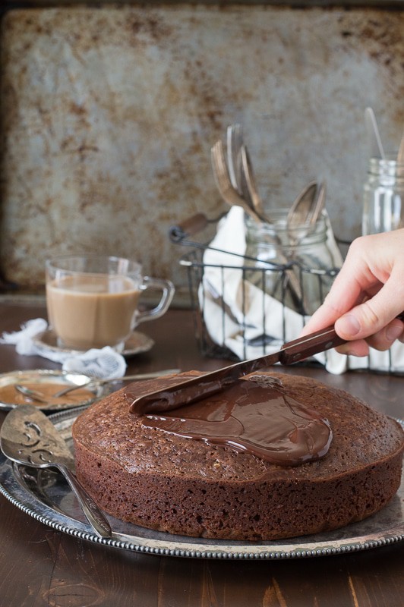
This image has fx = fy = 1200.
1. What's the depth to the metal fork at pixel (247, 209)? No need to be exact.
1.2 metres
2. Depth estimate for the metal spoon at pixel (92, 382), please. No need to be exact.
1.1 metres
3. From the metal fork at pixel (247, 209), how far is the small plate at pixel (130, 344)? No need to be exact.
0.2 metres
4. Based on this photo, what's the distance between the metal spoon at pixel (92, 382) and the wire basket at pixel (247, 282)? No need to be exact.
0.2 metres
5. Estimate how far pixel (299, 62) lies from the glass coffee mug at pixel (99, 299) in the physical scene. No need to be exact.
0.4 metres
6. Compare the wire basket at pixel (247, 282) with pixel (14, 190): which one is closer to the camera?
the wire basket at pixel (247, 282)
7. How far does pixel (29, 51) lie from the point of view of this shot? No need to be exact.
1.5 metres
